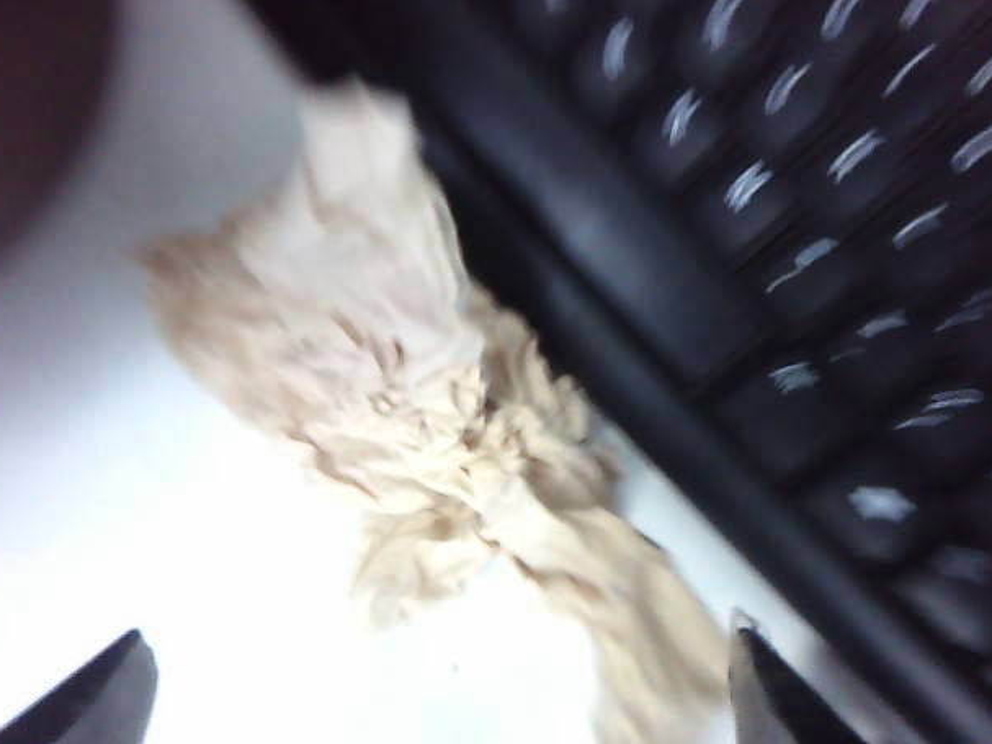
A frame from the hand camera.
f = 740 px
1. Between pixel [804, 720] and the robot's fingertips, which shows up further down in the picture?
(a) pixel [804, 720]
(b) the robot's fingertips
a
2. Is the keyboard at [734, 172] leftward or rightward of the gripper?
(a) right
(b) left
a
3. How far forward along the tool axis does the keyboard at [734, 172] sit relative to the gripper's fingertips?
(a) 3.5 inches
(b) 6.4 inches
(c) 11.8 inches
a
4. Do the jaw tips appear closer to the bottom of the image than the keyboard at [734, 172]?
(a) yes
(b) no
a
